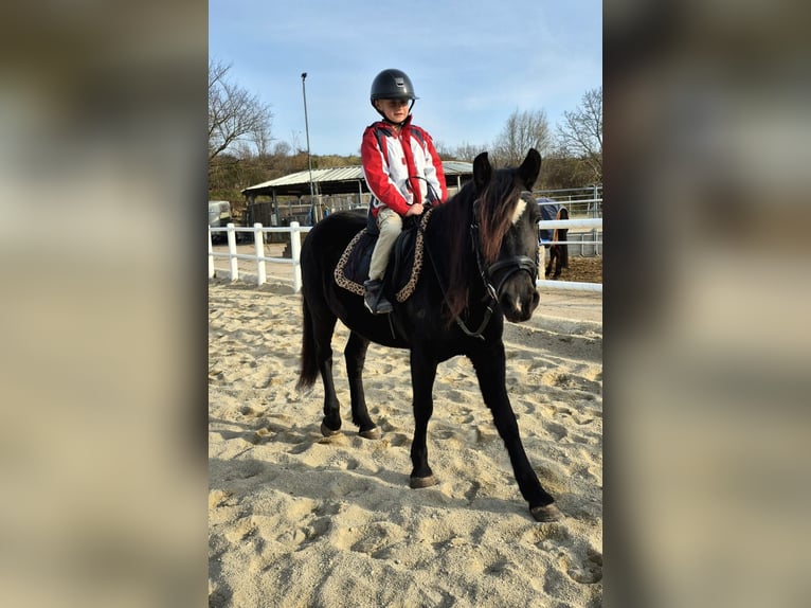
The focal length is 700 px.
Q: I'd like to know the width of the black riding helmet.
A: 0.21 m
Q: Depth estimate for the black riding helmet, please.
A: 3.60 m
